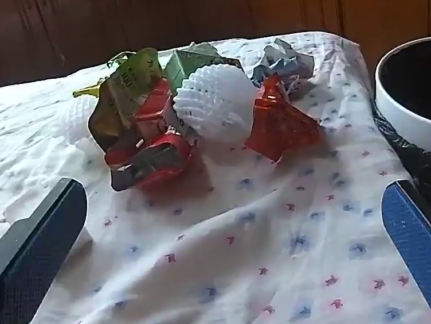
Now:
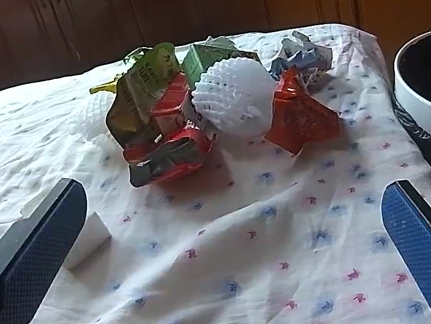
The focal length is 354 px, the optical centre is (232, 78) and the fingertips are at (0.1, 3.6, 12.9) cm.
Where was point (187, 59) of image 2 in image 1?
[169, 65]
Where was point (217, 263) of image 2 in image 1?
[196, 267]
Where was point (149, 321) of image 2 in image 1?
out of view
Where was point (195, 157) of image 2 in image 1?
[176, 162]
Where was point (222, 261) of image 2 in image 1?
[200, 265]
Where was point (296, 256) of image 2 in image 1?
[275, 262]
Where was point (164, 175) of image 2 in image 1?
[145, 180]
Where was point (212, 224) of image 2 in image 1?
[191, 229]
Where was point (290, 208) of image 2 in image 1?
[269, 215]
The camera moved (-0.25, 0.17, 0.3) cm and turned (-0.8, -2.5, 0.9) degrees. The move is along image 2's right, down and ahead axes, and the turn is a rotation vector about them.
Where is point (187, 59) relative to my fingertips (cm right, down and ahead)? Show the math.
In image 1: (169, 65)
Lens distortion: small
Corrected for the turn = (169, 65) rotated by (0.8, 2.5, -0.9) degrees = (185, 61)
Parallax in x = 185 − 187 = -2 px, too small to triangulate
Estimated depth ≈ 35.4 cm
Right of the camera = (x − centre x) × depth ÷ focal length = (187 − 232) × 35.4 ÷ 354 = -4.5 cm
Down from the camera = (y − centre y) × depth ÷ focal length = (59 − 78) × 35.4 ÷ 354 = -1.9 cm
From the fingertips = (right, down, depth) − fingertips = (-4.5, -1.9, 35.4) − (0.1, 3.6, 12.9) = (-4.6, -5.5, 22.5) cm
If I closed now, would that point be between the fingertips? no
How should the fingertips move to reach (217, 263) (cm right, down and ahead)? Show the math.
In image 1: (196, 267)
Lens distortion: too large to triangulate
Estimated depth ≈ 20.2 cm
Right of the camera ≈ -0.9 cm
Down from the camera ≈ 11.6 cm
From the fingertips = (right, down, depth) − fingertips = (-0.9, 11.6, 20.2) − (0.1, 3.6, 12.9) = (-1.0, 8.0, 7.3) cm
If I closed now, would that point be between the fingertips? no
